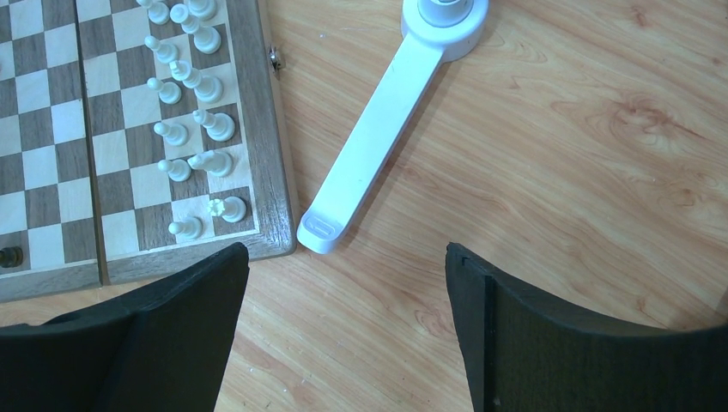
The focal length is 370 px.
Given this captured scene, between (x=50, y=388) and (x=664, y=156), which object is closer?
(x=50, y=388)

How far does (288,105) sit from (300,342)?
18.0 cm

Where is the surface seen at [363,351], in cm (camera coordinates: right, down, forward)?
(0.2, 10.6, 26.5)

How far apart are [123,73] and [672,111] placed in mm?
393

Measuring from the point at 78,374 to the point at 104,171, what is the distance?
0.870 ft

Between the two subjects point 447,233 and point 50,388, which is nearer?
point 50,388

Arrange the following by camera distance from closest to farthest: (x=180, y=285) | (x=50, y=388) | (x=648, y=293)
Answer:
(x=50, y=388) → (x=180, y=285) → (x=648, y=293)

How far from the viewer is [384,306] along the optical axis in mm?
265

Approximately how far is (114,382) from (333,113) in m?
0.236

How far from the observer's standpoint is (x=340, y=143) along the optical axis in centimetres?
27.8

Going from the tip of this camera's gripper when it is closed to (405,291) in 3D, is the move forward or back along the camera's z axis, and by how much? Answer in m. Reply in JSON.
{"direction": "forward", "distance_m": 0.115}

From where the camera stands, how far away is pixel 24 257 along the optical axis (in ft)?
0.919

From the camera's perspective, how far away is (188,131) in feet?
0.877

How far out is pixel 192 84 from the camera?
0.241m

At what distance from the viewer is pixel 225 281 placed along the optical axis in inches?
4.83

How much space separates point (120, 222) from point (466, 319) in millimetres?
260

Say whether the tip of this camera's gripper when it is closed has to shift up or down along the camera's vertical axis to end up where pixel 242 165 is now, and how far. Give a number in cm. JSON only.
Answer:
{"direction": "up", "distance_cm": 4.7}

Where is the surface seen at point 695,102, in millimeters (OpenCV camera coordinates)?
(224, -68, 244)

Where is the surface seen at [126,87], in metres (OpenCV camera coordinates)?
(-0.177, -0.088, 0.277)

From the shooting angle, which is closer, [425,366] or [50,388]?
[50,388]

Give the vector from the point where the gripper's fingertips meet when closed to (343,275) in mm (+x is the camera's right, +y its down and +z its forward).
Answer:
(-6, 33, 122)

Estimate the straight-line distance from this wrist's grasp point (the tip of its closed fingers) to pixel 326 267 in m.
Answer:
0.128

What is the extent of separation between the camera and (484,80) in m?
0.265

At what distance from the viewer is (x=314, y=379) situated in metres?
0.268

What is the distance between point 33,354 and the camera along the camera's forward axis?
52 millimetres

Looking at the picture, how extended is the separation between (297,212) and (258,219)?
2.8cm

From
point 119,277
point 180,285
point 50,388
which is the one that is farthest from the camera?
point 119,277
